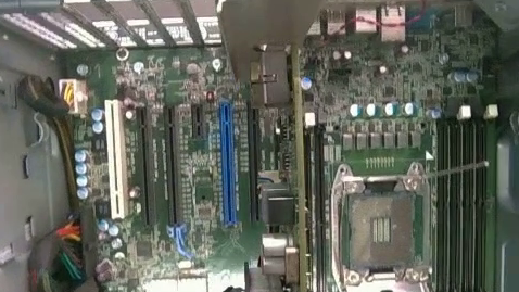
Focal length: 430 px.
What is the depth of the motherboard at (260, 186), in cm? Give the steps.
True size ≈ 31.6 cm
Edge pixels: (77, 186), (494, 186)
Apparent size = 494 - 77 = 417 px
Depth = focal length · true size / apparent size = 430 · 31.6 / 417 = 32.6 cm
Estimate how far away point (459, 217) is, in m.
0.327
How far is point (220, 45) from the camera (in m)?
0.316
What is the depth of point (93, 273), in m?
0.315
